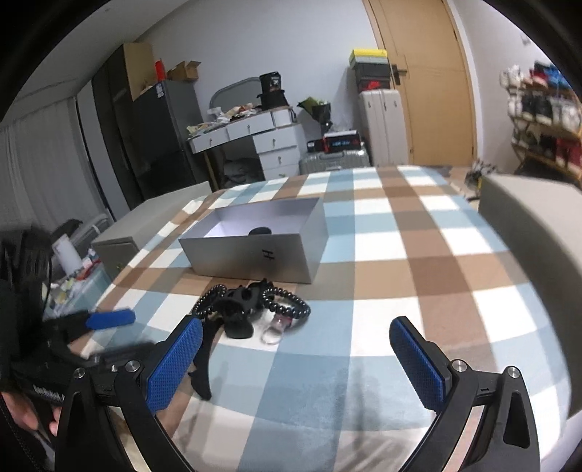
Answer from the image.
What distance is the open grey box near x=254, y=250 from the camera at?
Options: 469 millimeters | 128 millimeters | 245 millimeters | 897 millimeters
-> 245 millimeters
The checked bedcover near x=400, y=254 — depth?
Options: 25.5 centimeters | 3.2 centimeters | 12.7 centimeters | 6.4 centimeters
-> 25.5 centimeters
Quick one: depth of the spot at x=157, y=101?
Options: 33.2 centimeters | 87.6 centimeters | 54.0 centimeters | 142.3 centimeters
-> 142.3 centimeters
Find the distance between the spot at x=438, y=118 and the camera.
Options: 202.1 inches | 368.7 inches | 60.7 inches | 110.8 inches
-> 60.7 inches
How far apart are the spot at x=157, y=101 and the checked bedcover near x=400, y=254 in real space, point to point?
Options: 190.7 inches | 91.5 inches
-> 91.5 inches
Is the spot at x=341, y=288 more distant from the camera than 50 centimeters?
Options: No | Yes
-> No
